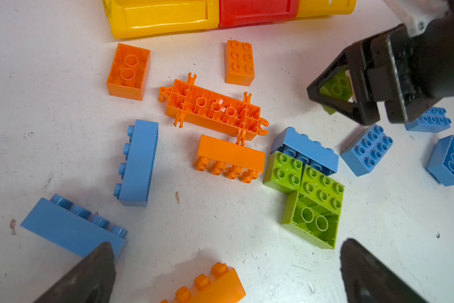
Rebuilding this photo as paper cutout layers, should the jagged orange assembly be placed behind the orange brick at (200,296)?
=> yes
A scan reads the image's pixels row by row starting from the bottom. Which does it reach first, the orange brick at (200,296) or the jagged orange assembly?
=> the orange brick
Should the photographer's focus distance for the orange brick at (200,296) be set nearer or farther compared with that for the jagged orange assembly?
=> nearer
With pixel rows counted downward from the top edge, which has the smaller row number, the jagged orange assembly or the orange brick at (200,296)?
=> the jagged orange assembly
